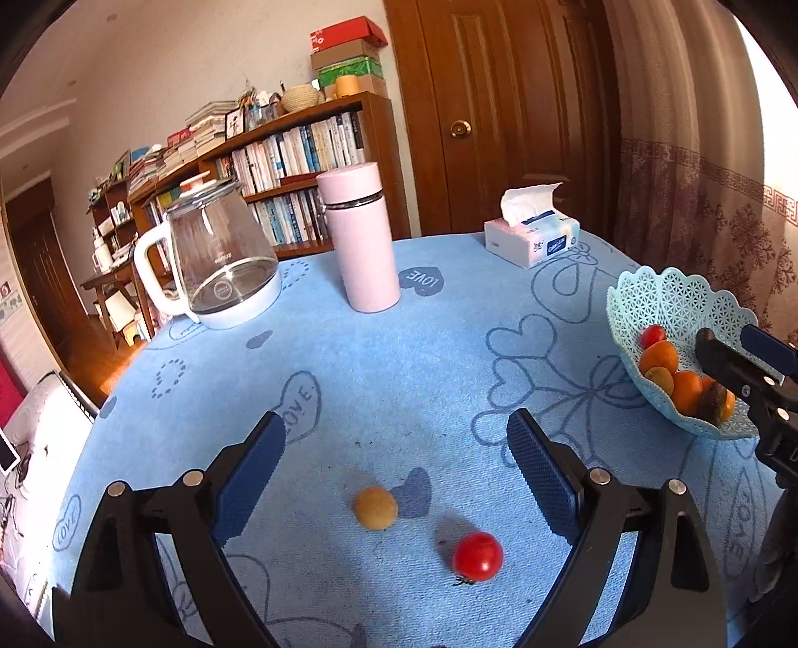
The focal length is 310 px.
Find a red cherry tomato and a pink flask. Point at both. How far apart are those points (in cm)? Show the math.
Red cherry tomato: at (478, 559), depth ~ 11.7 cm
Pink flask: at (350, 192), depth ~ 27.3 cm
Difference in the image plane ~ 26.1 cm
Depth difference = 27.3 - 11.7 = 15.6 cm
Straight-line distance = sqrt(difference in the image plane**2 + depth difference**2) = sqrt(26.1**2 + 15.6**2) = 30.4 cm
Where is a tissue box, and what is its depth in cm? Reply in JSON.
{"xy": [527, 243], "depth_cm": 36.3}
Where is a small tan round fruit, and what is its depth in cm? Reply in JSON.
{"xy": [375, 505], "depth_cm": 15.4}
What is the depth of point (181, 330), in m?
0.377
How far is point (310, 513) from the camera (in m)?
0.170
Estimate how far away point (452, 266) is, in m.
0.413
